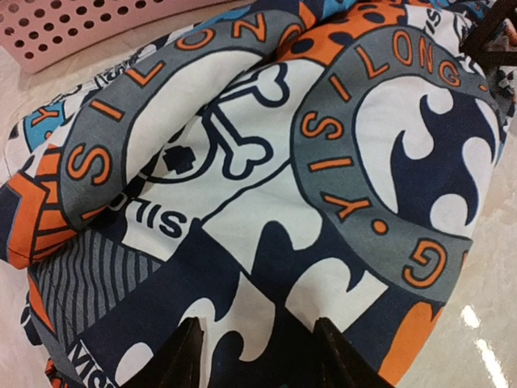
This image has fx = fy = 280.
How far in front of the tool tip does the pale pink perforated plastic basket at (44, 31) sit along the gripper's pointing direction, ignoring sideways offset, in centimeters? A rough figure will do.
Along where the gripper points, the separation between its tips and the pale pink perforated plastic basket at (44, 31) is 12 cm.
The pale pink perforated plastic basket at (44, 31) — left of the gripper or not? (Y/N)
Y
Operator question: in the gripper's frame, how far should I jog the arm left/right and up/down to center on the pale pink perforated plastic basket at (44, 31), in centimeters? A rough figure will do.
The in-plane displacement from the gripper axis to the pale pink perforated plastic basket at (44, 31) amounts to 17 cm left and 14 cm up.
